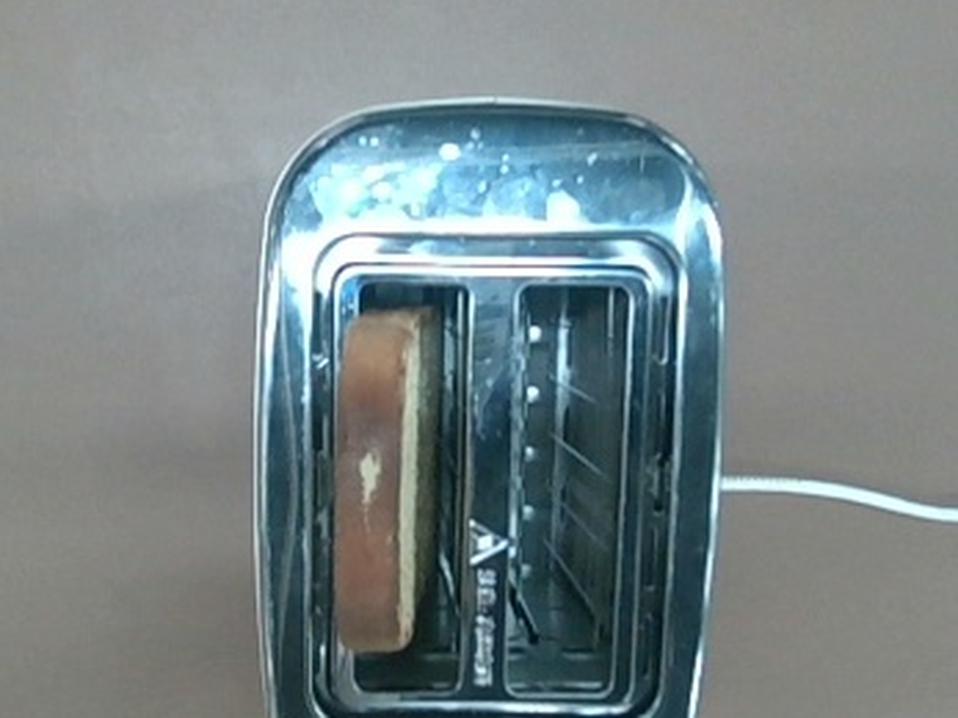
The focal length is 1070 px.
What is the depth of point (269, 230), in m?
0.349
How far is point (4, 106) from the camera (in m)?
0.514
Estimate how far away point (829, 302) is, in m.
0.525
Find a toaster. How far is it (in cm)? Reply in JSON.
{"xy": [492, 214], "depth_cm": 33.9}
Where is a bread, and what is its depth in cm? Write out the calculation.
Position in the image: (390, 484)
Edge pixels: (379, 653), (390, 311)
Span in pixels = sqrt((390 - 379)^2 + (653 - 311)^2) = 342 px
Real span: about 10.4 cm
Distance = focal length * real span / span in pixels = 1070 * 10.4 / 342 = 32.5 cm
